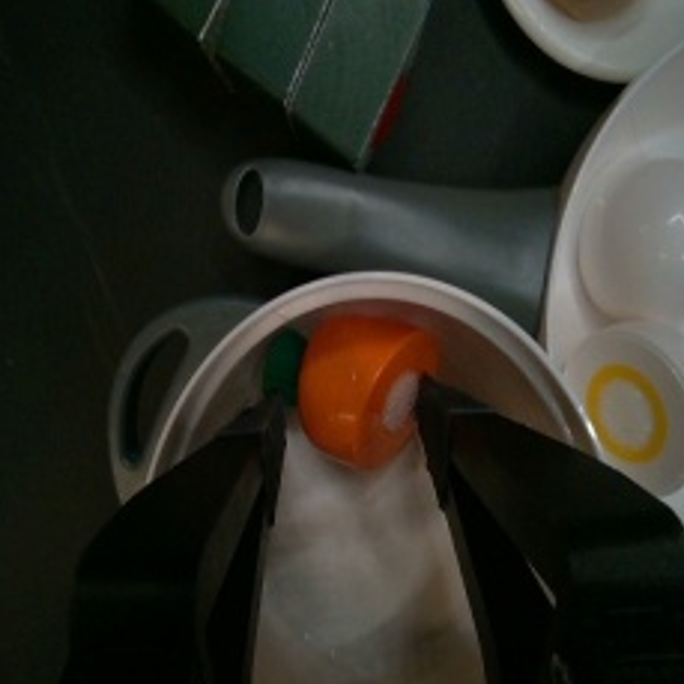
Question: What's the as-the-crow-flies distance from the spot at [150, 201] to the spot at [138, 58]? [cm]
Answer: 4.2 cm.

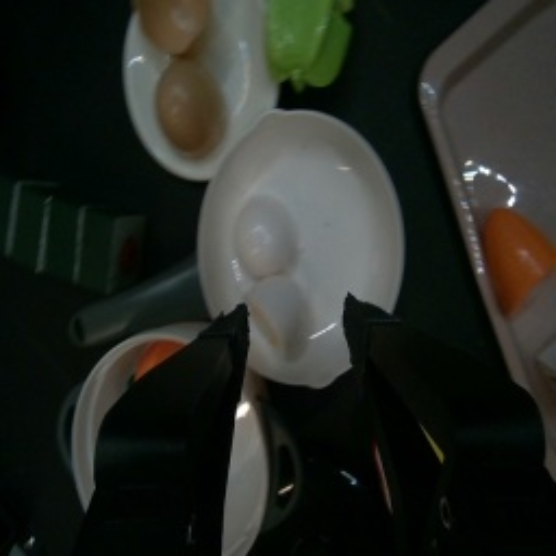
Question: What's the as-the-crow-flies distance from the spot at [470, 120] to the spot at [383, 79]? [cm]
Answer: 5.9 cm.

